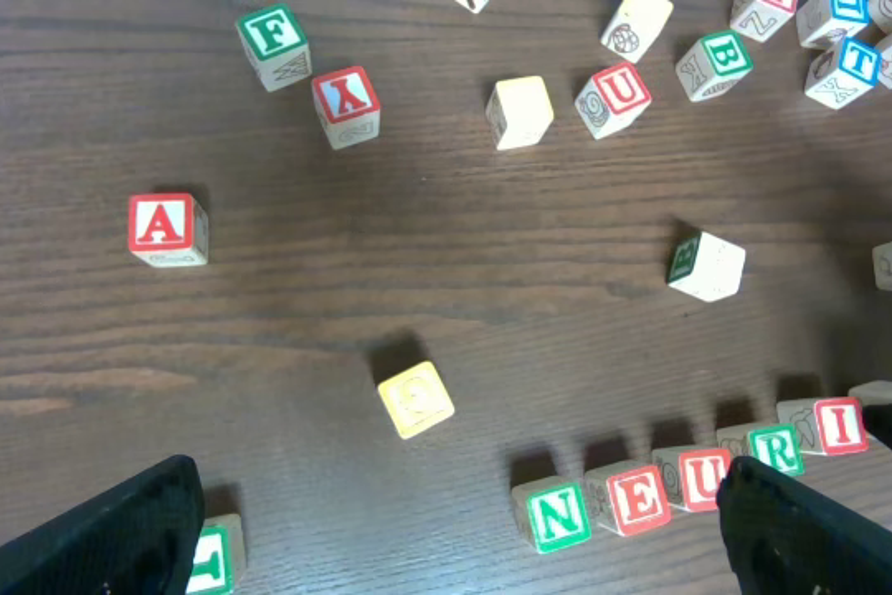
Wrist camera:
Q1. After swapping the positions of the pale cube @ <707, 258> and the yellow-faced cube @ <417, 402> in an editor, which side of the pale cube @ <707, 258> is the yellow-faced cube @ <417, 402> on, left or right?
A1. right

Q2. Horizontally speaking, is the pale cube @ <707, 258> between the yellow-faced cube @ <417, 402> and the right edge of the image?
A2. yes

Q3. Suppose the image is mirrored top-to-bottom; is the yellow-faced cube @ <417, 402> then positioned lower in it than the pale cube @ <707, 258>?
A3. no

